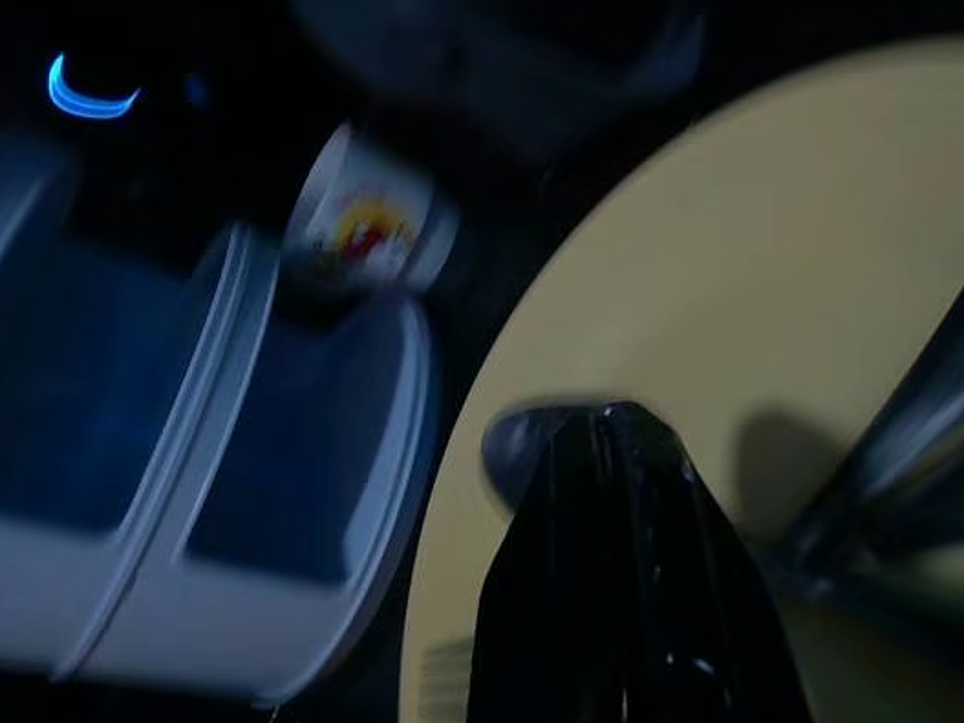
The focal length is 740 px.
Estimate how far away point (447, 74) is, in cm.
30.9
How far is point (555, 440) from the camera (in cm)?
8.9
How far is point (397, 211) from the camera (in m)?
0.44
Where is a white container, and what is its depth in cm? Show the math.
Location: (370, 226)
Opposite edges: (303, 192), (437, 273)
Apparent size = sqrt((437 - 303)^2 + (273 - 192)^2) = 157 px
Physical size: about 9.2 cm
Depth = focal length * physical size / apparent size = 740 * 9.2 / 157 = 43.4 cm
